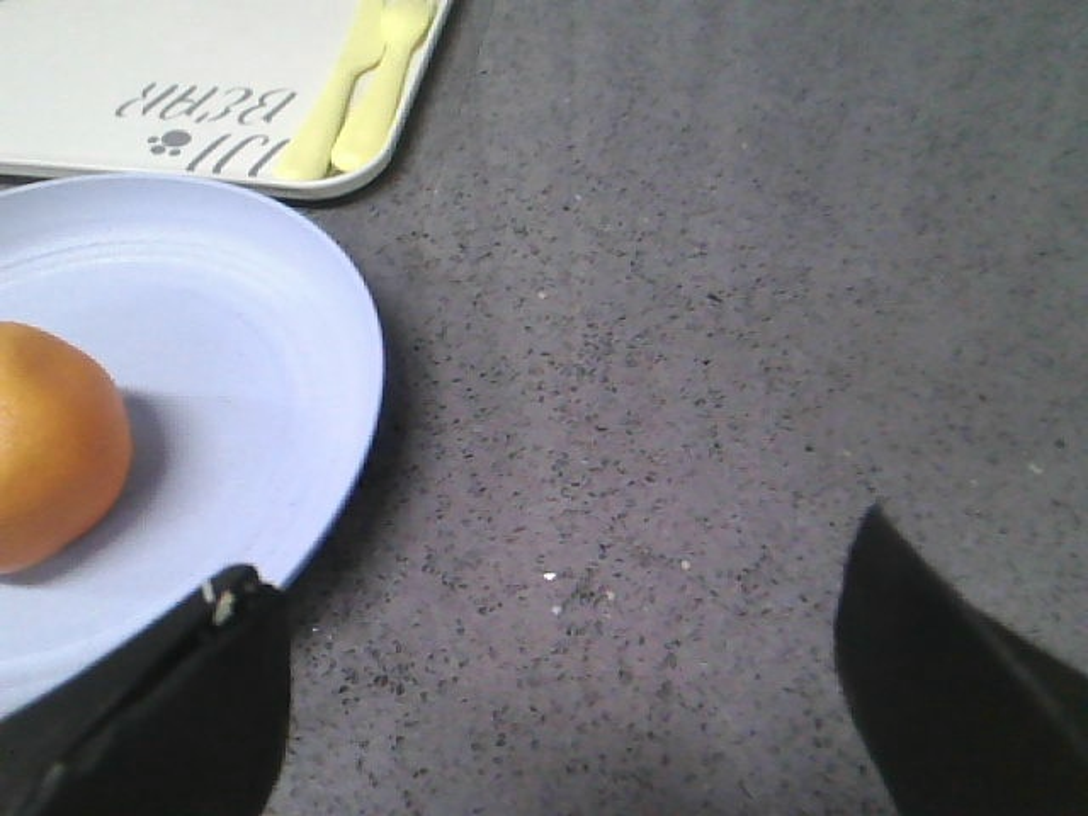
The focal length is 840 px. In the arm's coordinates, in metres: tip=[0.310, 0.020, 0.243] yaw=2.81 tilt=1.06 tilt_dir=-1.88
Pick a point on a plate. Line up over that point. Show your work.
Plate: at (228, 318)
Going straight down, the gripper lands: below the image
Offset right in the image: about -0.126 m
Offset up in the image: about 0.176 m
Image right, in the arm's axes = (cos(yaw), sin(yaw)) = (cos(2.81), sin(2.81)) = (-0.946, 0.326)
Image up, in the arm's axes = (-sin(yaw), cos(yaw)) = (-0.326, -0.946)
Move = offset right * image right + offset up * image up = -0.126 * (-0.946, 0.326) + 0.176 * (-0.326, -0.946) = (0.062, -0.208) m
New position = tip + move = (0.310, 0.020) + (0.062, -0.208) = (0.372, -0.188) m
Length of the move = sqrt(0.062^2 + (-0.208)^2) = 0.217 m
Lined up already (within 0.02 m)? 0.217 >= 0.02, so no
